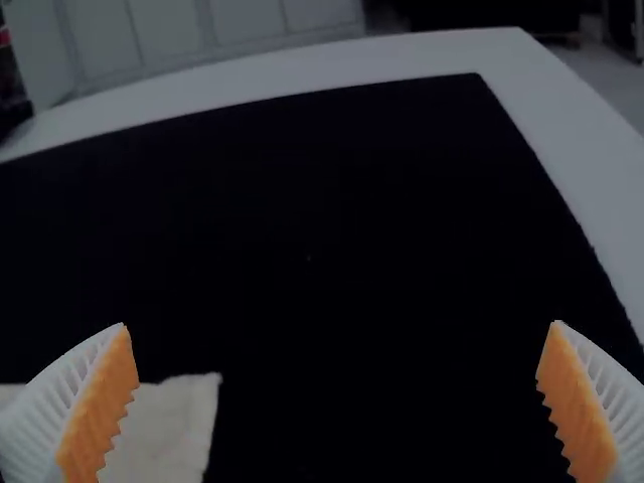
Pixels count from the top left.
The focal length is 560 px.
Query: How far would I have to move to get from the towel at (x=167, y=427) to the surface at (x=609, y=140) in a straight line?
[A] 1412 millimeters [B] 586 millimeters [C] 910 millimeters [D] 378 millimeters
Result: B
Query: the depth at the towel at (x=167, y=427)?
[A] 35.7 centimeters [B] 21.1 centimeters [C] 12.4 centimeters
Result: A
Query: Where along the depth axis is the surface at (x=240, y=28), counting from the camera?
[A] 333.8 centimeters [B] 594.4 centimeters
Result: A
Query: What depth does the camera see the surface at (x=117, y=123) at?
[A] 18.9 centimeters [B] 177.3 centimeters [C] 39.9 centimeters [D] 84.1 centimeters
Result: D
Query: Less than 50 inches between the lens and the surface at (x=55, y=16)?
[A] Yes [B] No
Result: B
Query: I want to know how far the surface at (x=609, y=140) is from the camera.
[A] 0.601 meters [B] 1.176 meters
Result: A
